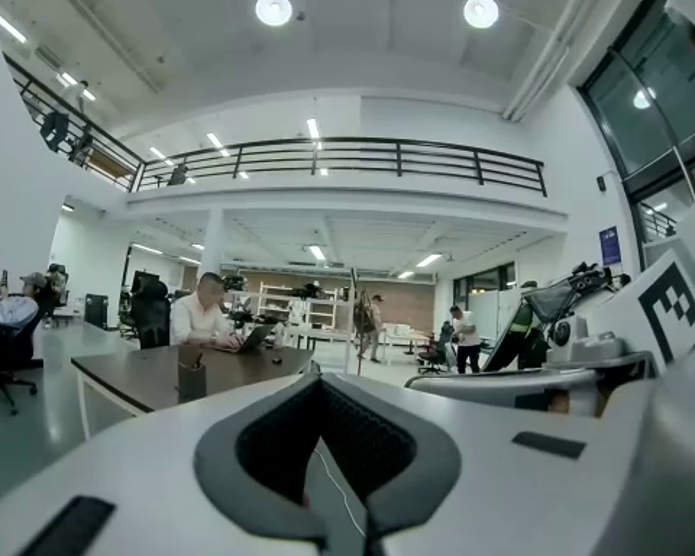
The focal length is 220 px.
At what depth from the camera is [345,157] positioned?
123.62 inches

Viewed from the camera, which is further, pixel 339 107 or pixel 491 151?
pixel 339 107

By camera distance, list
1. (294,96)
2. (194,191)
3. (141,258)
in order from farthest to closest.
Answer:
(141,258) → (294,96) → (194,191)

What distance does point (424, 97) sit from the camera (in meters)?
3.32

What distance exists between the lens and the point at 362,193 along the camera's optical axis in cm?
278.7

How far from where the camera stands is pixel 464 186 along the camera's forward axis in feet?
8.97

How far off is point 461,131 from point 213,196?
4388 millimetres

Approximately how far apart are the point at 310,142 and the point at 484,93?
11.167ft

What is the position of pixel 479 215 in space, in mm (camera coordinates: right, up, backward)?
(1845, 846, -2776)

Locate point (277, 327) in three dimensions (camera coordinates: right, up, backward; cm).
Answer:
(-49.9, -36.5, -150.1)

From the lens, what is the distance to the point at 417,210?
9.072ft

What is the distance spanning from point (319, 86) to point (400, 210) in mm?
2845

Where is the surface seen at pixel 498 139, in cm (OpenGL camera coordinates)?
(287.7, 249.3, -327.9)

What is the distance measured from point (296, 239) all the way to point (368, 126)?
287.8 cm

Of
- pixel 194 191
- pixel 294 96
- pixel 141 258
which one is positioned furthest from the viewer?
pixel 141 258

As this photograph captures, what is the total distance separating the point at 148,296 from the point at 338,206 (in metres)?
2.33

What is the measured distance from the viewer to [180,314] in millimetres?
1236

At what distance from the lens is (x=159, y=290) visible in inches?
59.57

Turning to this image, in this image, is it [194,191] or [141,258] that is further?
[141,258]

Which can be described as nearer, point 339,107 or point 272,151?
point 272,151

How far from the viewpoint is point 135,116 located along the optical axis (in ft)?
10.68

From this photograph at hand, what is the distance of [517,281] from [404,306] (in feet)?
9.06

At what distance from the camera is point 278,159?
3169 millimetres
